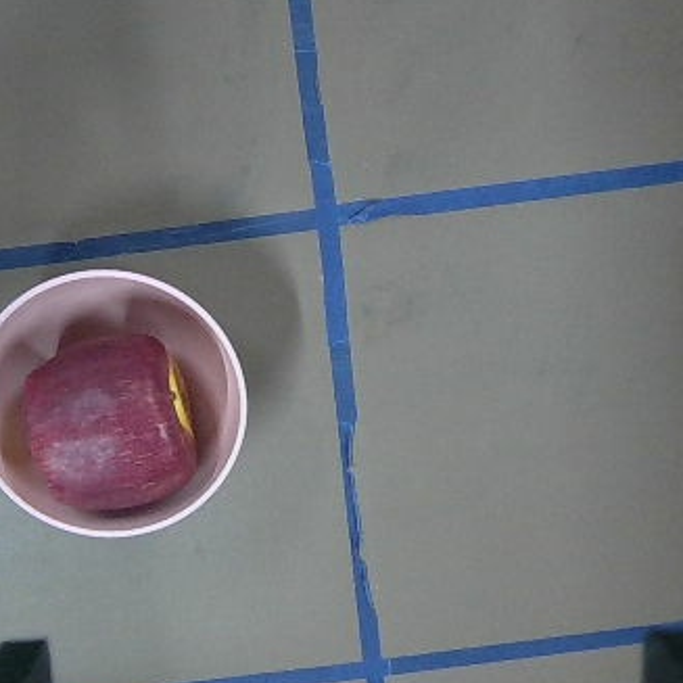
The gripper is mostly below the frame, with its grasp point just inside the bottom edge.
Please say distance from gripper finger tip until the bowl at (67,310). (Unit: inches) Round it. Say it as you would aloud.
Thirteen inches.
